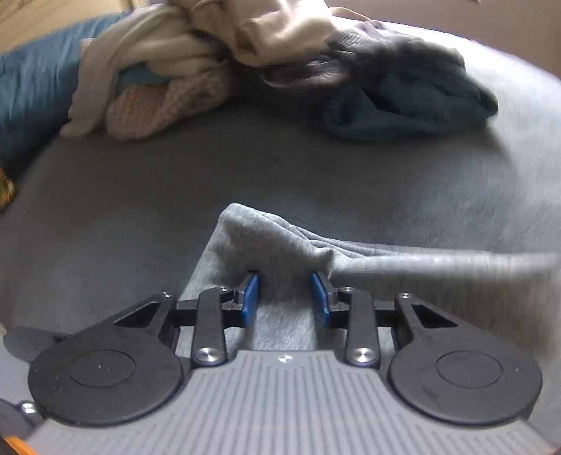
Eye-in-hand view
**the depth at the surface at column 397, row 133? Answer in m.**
Depth: 0.266m.

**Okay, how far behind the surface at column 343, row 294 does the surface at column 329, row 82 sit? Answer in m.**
It's 0.141m deeper.

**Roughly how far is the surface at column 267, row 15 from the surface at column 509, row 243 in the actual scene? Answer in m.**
They're about 0.378m apart.

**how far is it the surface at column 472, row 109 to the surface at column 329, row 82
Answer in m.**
roughly 0.203m

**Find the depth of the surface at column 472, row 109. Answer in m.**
Somewhere near 0.256m.

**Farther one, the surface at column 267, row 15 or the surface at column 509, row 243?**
the surface at column 267, row 15

